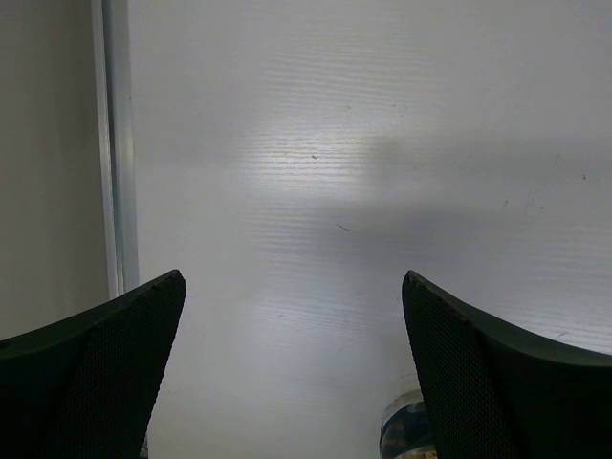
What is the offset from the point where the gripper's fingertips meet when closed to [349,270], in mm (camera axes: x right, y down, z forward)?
(39, 12, 139)

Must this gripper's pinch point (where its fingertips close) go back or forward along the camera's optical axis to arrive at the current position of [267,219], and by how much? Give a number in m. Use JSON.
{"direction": "forward", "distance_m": 0.144}

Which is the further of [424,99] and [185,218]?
[185,218]

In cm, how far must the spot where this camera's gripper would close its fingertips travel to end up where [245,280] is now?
16.5

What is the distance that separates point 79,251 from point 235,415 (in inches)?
8.20

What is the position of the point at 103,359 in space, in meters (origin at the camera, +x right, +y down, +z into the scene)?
(-0.051, 0.032, 0.093)

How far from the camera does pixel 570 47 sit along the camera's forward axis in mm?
236

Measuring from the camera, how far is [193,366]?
1.086 ft

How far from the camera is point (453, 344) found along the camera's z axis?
0.090 metres

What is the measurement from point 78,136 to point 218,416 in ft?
0.905

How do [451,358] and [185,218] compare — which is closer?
[451,358]

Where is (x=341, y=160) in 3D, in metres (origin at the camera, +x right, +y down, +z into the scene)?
(0.026, -0.053, 0.275)

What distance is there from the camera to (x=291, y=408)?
320 millimetres

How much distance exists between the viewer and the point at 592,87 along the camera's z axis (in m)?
0.237

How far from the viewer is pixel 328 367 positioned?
30.7 centimetres

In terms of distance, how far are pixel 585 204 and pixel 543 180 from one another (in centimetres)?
3.2

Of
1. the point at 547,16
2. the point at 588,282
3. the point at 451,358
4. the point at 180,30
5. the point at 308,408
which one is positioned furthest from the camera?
the point at 308,408

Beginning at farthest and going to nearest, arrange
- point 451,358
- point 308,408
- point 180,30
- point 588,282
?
1. point 308,408
2. point 180,30
3. point 588,282
4. point 451,358

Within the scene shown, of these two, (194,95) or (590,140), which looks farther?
(194,95)

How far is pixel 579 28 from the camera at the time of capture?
233mm

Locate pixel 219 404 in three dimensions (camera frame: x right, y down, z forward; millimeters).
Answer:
(-77, 152, 333)

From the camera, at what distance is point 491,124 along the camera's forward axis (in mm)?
252

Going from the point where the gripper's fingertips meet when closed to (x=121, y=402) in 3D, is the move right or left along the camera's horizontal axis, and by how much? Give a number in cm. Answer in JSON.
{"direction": "left", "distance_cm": 4.4}

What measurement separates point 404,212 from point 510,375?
0.216 m

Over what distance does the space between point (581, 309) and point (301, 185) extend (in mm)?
218

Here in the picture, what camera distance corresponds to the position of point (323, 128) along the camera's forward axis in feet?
0.897

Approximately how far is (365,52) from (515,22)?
9.6cm
